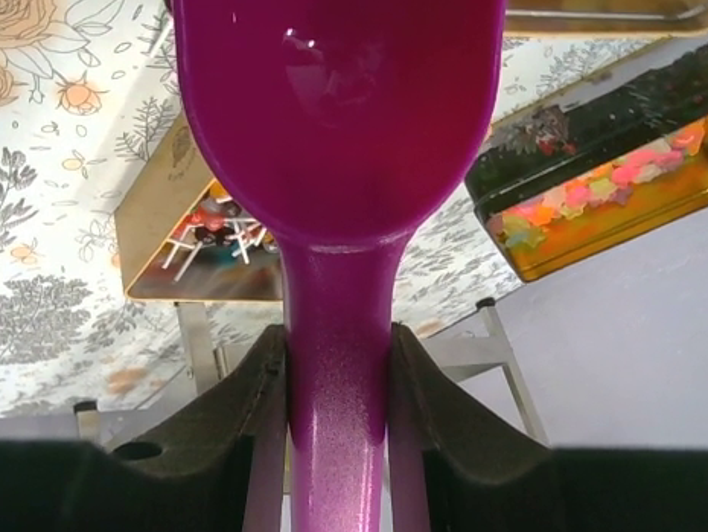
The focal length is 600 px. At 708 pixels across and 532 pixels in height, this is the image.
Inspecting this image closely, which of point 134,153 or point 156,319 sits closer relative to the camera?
point 134,153

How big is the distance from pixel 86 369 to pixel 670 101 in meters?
0.506

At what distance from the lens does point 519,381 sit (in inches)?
26.52

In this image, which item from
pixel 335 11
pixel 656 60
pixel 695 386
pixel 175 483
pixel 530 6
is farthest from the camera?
pixel 695 386

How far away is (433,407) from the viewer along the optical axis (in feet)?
0.286

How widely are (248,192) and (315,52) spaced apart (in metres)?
0.026

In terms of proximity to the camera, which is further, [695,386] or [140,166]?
[695,386]

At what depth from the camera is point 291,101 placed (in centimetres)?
9.8

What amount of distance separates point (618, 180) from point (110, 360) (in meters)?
0.461

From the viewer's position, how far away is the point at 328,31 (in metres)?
0.094

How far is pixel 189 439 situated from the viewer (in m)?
0.073

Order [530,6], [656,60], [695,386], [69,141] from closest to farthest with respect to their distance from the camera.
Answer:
1. [530,6]
2. [69,141]
3. [656,60]
4. [695,386]

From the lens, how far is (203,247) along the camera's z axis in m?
0.366

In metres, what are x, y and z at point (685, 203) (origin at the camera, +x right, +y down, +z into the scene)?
(0.262, -0.049, 0.471)

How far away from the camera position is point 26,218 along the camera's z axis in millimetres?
320

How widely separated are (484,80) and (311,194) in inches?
1.40

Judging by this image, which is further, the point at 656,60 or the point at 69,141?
the point at 656,60

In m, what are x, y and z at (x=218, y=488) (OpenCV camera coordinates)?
(-0.013, 0.022, 0.059)

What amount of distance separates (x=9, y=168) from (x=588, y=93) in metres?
0.317

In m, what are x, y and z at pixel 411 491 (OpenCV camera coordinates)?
(0.008, 0.030, 0.081)

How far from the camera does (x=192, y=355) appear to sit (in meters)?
0.435

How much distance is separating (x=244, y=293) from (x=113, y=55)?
0.187 m

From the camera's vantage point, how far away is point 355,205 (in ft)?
0.348
